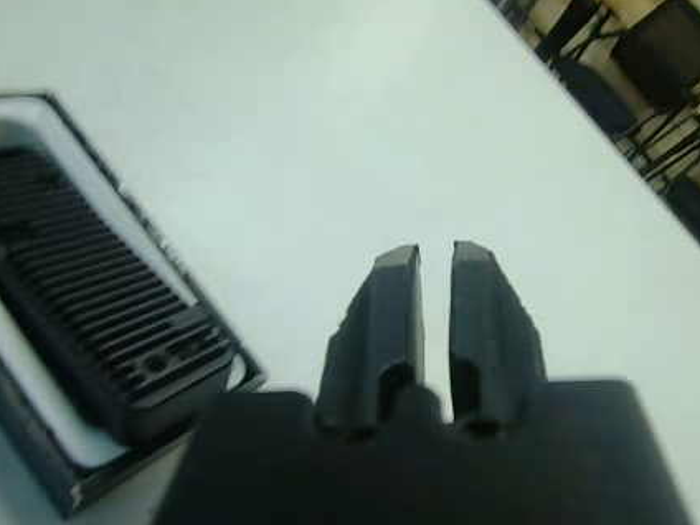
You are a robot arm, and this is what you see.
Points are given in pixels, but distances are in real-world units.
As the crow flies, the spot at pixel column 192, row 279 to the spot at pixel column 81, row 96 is 0.10m.
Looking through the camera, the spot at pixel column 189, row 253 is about 0.18m away.
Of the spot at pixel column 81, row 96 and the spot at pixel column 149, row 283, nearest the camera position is the spot at pixel column 149, row 283.
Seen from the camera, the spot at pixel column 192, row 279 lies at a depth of 0.14m.
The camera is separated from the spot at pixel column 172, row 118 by 0.21m.
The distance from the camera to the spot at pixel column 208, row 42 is 0.25m.
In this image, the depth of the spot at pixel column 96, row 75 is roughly 0.20m.
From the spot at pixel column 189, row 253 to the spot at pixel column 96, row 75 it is 0.08m.
